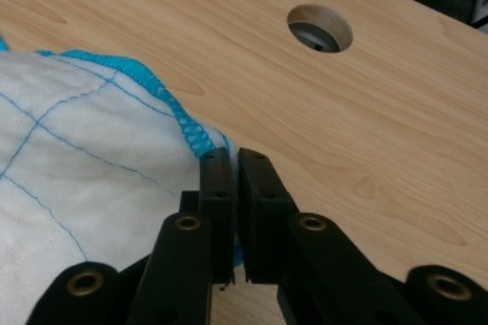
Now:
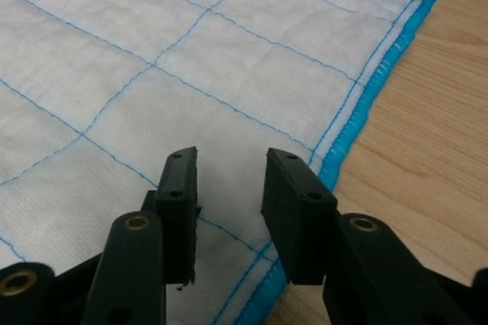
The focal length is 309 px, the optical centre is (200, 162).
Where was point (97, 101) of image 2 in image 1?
out of view
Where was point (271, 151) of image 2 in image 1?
on the gripper
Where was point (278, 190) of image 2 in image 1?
on the gripper
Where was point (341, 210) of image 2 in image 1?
on the gripper
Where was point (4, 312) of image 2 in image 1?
on the gripper
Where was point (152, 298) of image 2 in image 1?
on the gripper
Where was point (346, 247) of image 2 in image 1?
on the gripper
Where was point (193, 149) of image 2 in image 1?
on the gripper
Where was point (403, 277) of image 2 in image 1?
on the gripper
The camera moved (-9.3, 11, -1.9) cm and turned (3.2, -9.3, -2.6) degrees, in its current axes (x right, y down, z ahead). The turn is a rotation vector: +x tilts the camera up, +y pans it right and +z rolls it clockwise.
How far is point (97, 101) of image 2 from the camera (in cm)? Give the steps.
In image 1: out of view, so can't triangulate
Depth by eye ≈ 13.5 cm
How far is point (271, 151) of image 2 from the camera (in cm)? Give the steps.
In image 1: it moves with the camera, so can't triangulate
Depth by eye ≈ 9.4 cm
